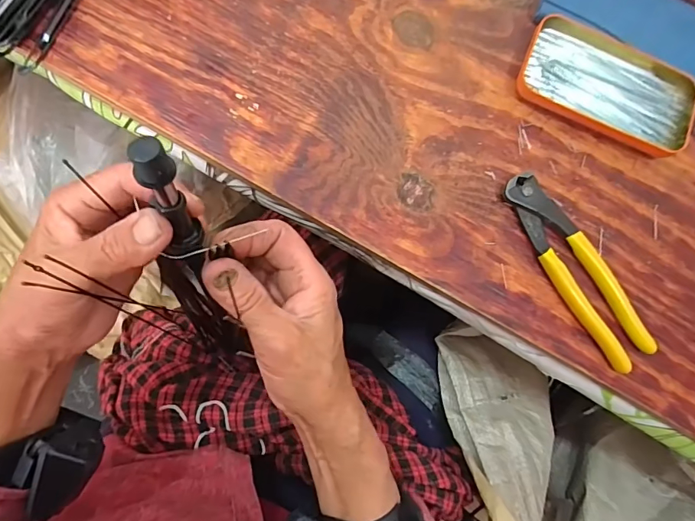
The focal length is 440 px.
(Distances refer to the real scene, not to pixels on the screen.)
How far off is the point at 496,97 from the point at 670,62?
0.496 feet

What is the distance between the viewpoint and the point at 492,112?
367 millimetres

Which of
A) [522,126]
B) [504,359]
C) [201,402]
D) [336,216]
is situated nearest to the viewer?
[336,216]

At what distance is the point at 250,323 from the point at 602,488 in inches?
20.66

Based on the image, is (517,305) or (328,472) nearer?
(328,472)

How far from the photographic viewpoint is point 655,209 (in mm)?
371

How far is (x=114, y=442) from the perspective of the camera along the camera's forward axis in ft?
1.37

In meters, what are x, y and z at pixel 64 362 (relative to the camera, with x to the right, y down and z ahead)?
(-0.174, 0.063, 0.267)

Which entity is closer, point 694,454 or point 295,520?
point 295,520

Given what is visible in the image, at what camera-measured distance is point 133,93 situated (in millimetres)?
329

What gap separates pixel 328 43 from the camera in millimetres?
358

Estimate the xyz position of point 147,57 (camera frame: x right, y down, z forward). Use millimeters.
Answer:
(-151, -153, 336)

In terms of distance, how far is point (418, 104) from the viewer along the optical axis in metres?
0.36

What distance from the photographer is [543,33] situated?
37.2cm

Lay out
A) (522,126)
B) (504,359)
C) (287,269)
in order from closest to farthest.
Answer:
(287,269) < (522,126) < (504,359)

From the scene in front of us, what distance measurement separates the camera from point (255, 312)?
251 mm

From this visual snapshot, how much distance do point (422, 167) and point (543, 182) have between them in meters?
0.10

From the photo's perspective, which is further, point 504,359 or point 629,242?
point 504,359

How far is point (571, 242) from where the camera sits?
0.35 metres

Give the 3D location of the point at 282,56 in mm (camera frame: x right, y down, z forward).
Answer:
(-51, -160, 351)

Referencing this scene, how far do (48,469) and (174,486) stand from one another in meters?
0.14

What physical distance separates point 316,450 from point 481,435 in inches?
10.00

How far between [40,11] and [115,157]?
0.28 m
